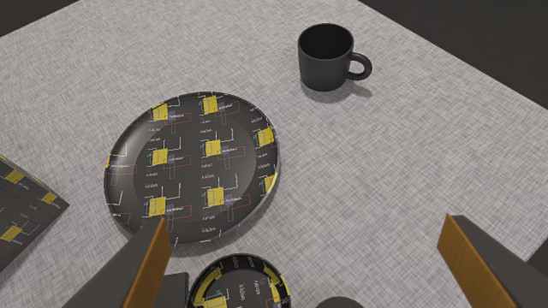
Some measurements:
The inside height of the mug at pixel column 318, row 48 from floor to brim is 2.1 inches.
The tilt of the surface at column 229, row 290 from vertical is 90°.
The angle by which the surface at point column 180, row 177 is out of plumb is 90°.
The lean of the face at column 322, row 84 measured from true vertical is 4°.
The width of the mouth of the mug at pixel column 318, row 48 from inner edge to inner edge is 2.6 inches.
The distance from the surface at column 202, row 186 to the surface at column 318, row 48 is 9.9 inches.
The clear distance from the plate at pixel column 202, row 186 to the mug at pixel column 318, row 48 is 3.0 inches.
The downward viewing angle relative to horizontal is 58°.
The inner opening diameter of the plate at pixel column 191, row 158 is 8.1 inches.
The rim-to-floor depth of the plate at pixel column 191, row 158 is 0.4 inches.
